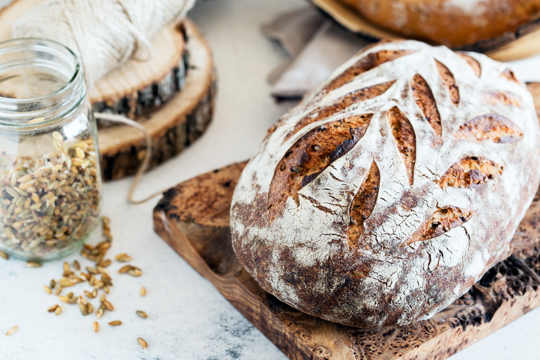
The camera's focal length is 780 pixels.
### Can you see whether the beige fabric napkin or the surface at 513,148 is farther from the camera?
beige fabric napkin

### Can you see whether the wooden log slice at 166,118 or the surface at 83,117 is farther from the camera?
wooden log slice at 166,118

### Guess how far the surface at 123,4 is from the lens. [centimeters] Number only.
65.7

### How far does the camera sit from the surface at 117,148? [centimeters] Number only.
67.5

